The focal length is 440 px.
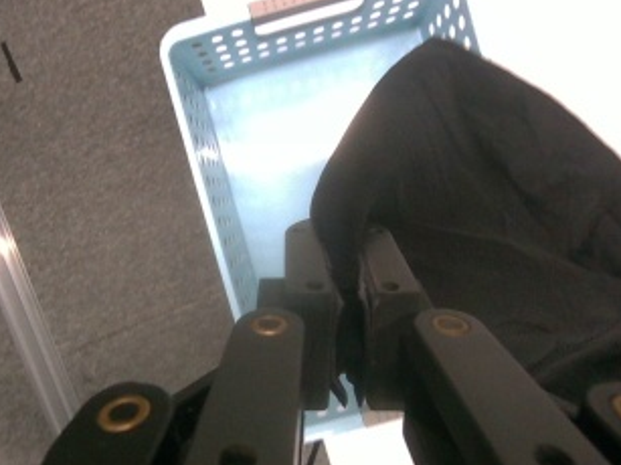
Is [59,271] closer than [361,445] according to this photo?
No

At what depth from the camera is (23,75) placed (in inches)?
38.41

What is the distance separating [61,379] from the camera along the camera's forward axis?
998 millimetres

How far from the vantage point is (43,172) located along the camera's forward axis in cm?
98.9

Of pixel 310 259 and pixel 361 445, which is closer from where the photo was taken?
pixel 310 259

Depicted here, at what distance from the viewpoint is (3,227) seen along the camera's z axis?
97.4cm

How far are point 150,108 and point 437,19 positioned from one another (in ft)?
2.696

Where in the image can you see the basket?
[268,128]

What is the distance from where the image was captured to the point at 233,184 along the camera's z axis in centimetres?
36.8

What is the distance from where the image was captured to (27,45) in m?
0.973

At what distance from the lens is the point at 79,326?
101.4 cm

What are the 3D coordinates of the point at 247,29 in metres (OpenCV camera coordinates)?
(-0.043, -0.139, 0.297)

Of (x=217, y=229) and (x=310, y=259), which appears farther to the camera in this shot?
(x=217, y=229)

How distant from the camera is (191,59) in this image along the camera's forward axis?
0.311 metres

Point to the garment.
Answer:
[488, 229]

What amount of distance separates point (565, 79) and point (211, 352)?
901 millimetres

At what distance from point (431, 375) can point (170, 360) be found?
3.505 feet

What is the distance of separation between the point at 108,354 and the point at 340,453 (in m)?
0.813

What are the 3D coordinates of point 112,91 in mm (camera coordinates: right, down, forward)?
(-458, -325, 990)
